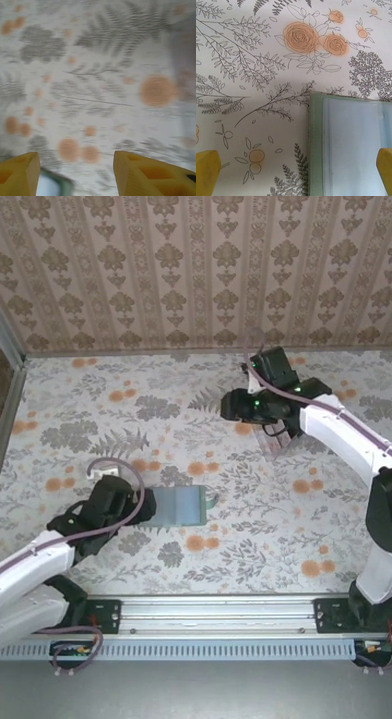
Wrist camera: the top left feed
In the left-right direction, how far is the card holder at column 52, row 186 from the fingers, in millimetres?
Roughly 40 mm left.

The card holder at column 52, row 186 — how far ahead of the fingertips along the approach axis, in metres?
It's 0.122 m.

